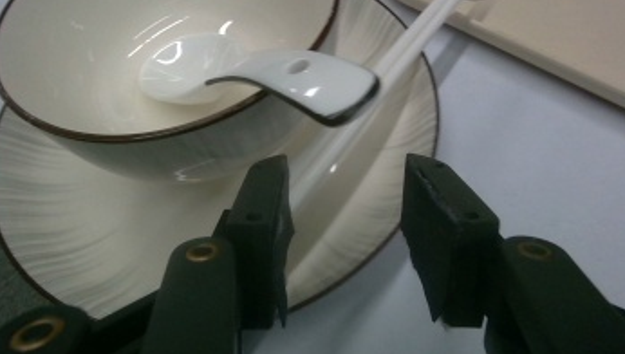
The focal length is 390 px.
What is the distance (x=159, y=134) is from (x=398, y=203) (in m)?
0.09

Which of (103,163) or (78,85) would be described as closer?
(103,163)

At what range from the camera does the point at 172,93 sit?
0.16 metres

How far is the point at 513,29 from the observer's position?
0.21 metres

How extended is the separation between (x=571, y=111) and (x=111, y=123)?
20.6cm

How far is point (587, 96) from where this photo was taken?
18.9 cm

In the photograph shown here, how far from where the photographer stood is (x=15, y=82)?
121 millimetres

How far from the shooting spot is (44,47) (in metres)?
0.14

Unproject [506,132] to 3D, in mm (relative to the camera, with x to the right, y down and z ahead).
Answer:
(90, -21, 182)

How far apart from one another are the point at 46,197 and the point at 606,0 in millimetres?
298

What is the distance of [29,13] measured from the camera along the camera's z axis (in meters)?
0.14

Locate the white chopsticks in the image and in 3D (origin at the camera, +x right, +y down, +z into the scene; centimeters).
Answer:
[396,55], at (3.7, -5.4, 17.2)

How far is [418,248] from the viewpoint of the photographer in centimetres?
9.1

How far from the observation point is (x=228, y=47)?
0.17 m

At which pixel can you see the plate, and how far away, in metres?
(62, 217), 0.158 metres

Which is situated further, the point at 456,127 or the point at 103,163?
the point at 456,127

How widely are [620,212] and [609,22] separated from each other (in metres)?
0.11

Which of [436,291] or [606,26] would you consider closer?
[436,291]

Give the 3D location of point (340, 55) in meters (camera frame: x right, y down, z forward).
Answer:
(0.014, -0.061, 0.195)
